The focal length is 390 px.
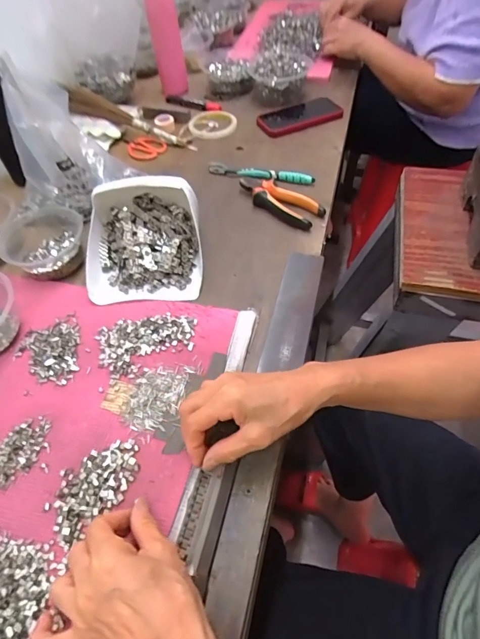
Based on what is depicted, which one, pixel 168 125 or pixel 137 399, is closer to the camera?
pixel 137 399

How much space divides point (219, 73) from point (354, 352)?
67.0cm

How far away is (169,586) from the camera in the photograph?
10.38 inches

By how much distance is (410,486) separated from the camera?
51.5cm

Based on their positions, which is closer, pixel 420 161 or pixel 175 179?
pixel 175 179

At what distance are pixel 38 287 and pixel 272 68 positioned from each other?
2.099 feet

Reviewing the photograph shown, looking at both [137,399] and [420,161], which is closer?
[137,399]

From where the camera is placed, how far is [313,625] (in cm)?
47.7

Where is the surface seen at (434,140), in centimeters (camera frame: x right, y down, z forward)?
(51.4, -47.5, 102.4)

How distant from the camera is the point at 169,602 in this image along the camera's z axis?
0.256 m

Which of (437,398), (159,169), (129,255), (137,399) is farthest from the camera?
(159,169)

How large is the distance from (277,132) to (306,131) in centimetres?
5.6

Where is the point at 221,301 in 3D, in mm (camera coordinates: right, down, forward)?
(-24, -24, 514)

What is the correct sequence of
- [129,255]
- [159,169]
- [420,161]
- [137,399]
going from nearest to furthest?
[137,399]
[129,255]
[159,169]
[420,161]

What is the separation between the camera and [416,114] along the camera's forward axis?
0.946 meters

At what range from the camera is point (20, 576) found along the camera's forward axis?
0.321m

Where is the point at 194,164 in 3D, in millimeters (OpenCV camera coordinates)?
(-83, -283, 706)

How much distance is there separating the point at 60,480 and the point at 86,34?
850 millimetres

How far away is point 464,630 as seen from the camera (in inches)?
13.65

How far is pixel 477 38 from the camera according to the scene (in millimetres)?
782

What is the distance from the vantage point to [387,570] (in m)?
0.669

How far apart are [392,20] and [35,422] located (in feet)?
4.558

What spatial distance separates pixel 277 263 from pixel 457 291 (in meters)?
0.257
